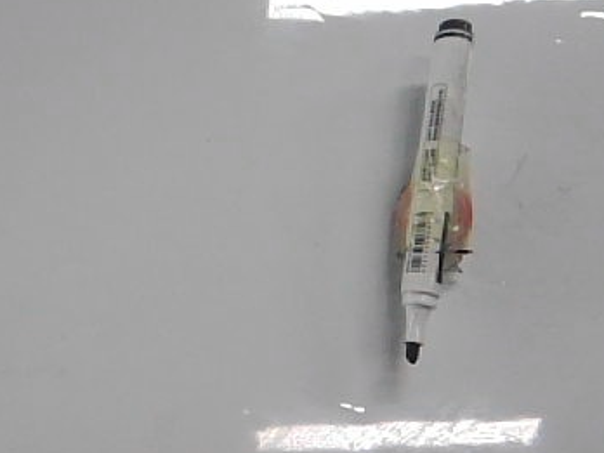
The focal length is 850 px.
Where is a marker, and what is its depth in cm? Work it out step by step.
Position in the image: (434, 207)
Endpoints: (405, 191), (467, 191)
Apparent span = 467 - 405 = 62 px
True span ≈ 2.4 cm
Distance = focal length × true span / apparent span = 850 × 2.4 / 62 = 32.9 cm
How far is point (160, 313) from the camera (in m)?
0.34
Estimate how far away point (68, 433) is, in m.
0.33
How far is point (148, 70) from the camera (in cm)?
36.6
